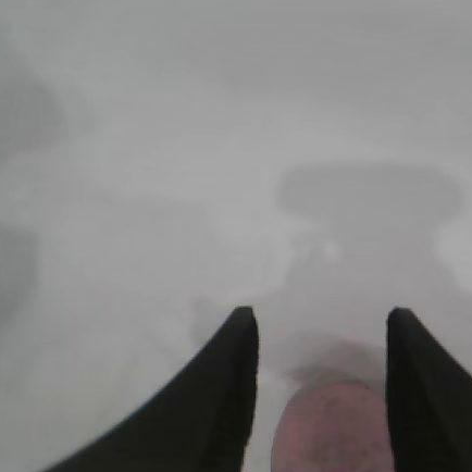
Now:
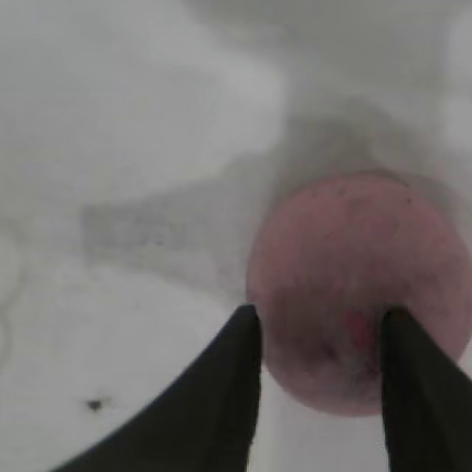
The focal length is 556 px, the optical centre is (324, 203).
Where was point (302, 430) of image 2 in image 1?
out of view
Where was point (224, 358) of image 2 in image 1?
on the gripper
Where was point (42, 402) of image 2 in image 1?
out of view
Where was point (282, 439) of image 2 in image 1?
out of view
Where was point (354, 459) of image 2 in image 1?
out of view
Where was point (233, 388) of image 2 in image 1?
on the gripper
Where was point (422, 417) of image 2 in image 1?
on the gripper
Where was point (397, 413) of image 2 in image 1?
on the gripper
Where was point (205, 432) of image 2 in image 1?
on the gripper
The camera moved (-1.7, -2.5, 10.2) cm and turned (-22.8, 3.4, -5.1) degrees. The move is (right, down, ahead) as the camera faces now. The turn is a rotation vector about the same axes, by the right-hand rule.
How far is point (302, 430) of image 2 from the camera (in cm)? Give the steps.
Same point in image 1: out of view, so can't triangulate
Depth: about 22.1 cm
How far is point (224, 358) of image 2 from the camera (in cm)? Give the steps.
Same point in image 1: it moves with the camera, so can't triangulate
Depth: about 9.6 cm
